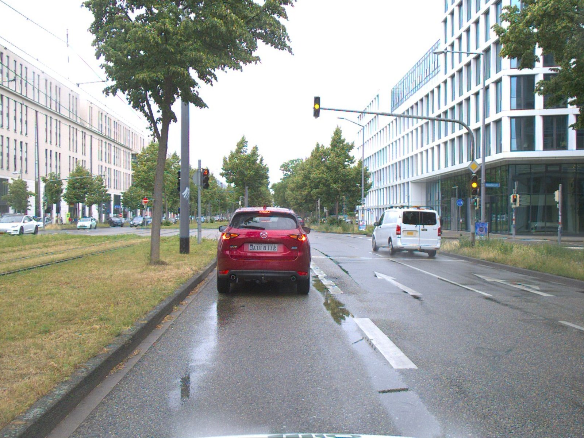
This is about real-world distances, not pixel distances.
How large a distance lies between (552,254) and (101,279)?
540 inches

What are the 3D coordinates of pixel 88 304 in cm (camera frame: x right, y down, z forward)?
(-312, 125, 899)

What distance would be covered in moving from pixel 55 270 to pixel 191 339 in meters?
8.61

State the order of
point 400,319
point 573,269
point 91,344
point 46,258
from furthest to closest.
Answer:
point 46,258 → point 573,269 → point 400,319 → point 91,344

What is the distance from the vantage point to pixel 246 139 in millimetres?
71188

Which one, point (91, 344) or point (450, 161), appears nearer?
point (91, 344)

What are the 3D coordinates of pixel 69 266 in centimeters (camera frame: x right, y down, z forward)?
(-610, 124, 1608)

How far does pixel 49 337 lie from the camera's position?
6634mm

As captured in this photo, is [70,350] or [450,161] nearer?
[70,350]

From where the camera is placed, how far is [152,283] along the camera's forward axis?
457 inches

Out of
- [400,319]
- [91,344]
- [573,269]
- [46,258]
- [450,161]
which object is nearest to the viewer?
[91,344]

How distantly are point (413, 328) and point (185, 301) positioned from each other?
4.17 metres

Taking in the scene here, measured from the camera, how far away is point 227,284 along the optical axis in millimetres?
11101

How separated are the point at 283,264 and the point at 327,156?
5985 cm

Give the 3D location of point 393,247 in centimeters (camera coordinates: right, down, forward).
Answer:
(412, 110, 2406)

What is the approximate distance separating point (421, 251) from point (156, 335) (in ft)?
55.6

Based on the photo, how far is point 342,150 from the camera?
70335 millimetres

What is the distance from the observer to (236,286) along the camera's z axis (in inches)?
435

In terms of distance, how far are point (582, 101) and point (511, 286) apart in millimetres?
6886

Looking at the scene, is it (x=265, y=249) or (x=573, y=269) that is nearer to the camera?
(x=265, y=249)

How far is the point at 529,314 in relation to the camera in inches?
385

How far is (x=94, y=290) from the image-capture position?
1064 centimetres

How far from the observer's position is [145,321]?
7665 millimetres
